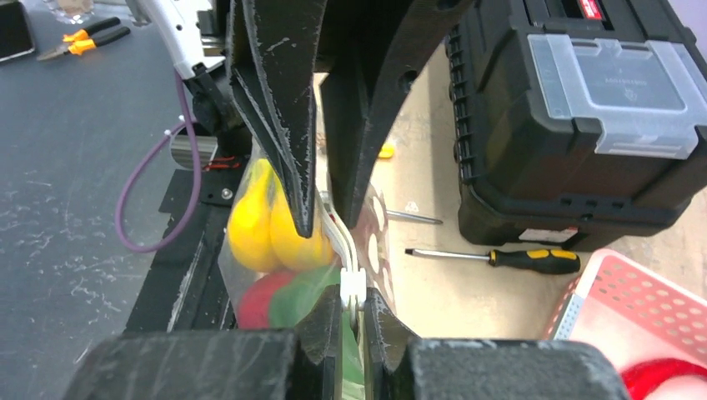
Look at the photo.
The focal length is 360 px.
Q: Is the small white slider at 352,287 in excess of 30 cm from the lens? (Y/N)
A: N
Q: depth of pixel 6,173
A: approximately 47.4 cm
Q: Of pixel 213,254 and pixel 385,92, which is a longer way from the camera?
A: pixel 213,254
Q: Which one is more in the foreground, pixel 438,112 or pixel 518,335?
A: pixel 518,335
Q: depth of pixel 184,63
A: approximately 36.0 cm
